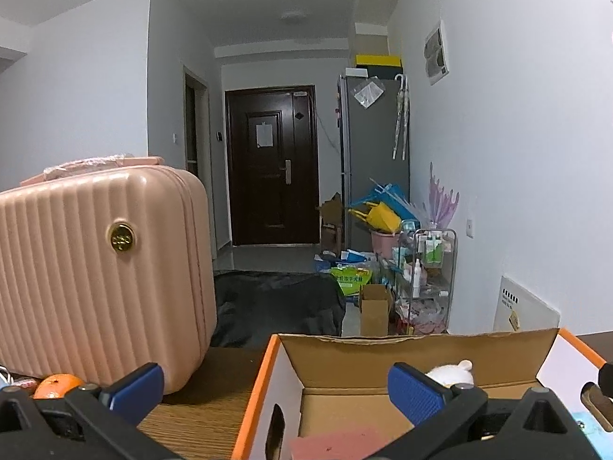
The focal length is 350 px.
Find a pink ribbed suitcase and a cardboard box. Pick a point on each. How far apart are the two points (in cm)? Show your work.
Pink ribbed suitcase: at (65, 299), depth ≈ 31.4 cm
Cardboard box: at (374, 297), depth ≈ 207.3 cm
Difference in the image plane ≈ 80.4 cm
Depth difference = 207.3 − 31.4 = 175.9 cm
Distance = √(difference in the image plane² + depth difference²) = √(80.4² + 175.9²) = 193.4 cm
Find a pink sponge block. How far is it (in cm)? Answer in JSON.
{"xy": [348, 447], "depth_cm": 23.7}
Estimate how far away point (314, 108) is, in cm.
420.7
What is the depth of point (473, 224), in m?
1.54
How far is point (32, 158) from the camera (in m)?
2.43
